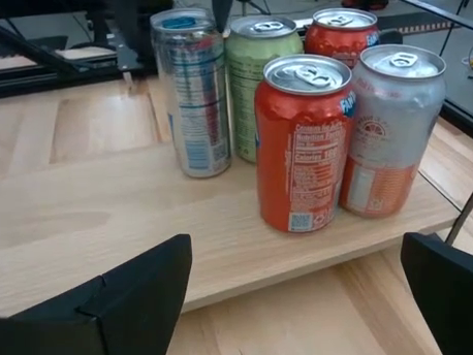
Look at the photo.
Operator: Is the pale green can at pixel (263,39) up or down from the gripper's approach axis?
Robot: Up
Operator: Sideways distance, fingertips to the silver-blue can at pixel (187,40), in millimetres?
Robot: Left 70 millimetres
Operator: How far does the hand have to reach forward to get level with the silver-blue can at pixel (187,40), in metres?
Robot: 0.165 metres
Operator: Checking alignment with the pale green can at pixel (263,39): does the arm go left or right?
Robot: Left
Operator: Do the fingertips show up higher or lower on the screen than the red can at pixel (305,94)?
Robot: Lower
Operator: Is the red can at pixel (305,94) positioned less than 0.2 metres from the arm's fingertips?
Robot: Yes
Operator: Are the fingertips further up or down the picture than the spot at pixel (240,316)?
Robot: Up
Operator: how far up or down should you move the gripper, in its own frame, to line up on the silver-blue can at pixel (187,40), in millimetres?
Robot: Up 71 millimetres
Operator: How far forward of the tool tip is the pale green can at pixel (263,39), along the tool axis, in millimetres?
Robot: 187 millimetres
